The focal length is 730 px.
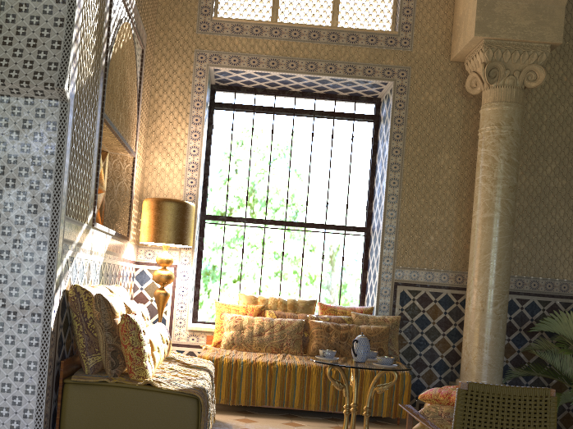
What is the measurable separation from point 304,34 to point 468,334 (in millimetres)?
5084

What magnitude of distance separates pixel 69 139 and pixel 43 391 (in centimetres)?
214

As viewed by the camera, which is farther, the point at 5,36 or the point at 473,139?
the point at 473,139

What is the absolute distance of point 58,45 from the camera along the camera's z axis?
5978 millimetres

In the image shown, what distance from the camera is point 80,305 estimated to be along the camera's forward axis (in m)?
6.43

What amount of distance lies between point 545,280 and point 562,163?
5.91 feet

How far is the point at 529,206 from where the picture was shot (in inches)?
447

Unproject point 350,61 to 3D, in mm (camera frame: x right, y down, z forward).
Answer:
(950, -2307, 11370)

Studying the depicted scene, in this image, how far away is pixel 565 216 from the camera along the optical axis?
11.4 meters

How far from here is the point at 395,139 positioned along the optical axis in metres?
11.3

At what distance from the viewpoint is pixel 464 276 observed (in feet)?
36.6

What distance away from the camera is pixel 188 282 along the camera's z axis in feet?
35.6

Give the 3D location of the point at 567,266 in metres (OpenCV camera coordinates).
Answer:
(4.25, 0.80, 11.29)

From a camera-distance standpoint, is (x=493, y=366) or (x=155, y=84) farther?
(x=155, y=84)

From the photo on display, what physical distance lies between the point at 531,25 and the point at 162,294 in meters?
6.25

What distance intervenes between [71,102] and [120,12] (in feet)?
7.89

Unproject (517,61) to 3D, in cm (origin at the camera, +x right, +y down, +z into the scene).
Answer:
(317, -208, 1051)

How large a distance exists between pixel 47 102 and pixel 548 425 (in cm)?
449

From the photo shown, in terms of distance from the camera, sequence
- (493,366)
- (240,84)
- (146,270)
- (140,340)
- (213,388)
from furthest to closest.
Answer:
(240,84) > (146,270) > (493,366) > (213,388) > (140,340)

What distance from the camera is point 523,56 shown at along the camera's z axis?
10.5 metres

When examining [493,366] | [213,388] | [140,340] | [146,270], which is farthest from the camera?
[146,270]

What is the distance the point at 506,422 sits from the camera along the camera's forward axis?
15.0 feet
